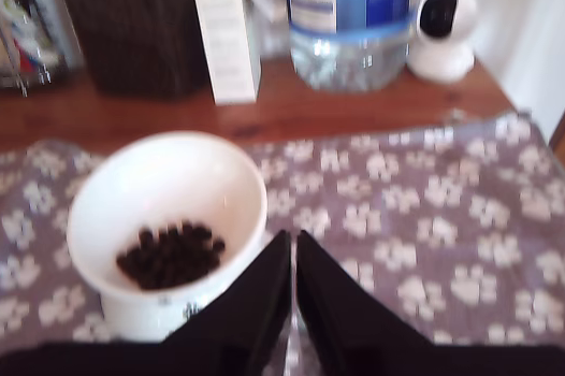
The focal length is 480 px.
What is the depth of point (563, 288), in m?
0.33
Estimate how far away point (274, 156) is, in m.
0.49
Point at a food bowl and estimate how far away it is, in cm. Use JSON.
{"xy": [230, 189], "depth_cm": 35.3}
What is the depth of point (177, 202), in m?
0.36
